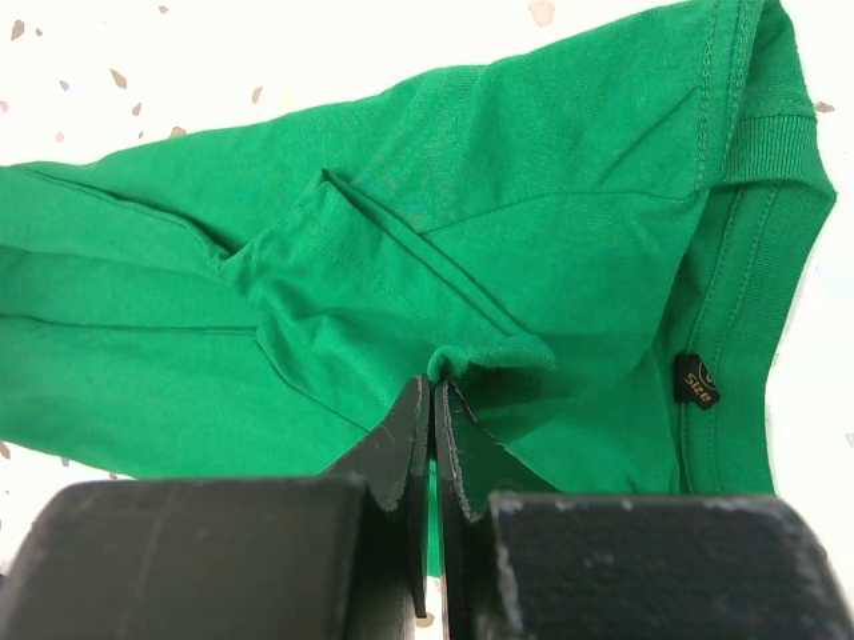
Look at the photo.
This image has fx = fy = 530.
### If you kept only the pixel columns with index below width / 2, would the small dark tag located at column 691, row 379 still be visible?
No.

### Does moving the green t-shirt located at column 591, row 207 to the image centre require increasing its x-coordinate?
No.

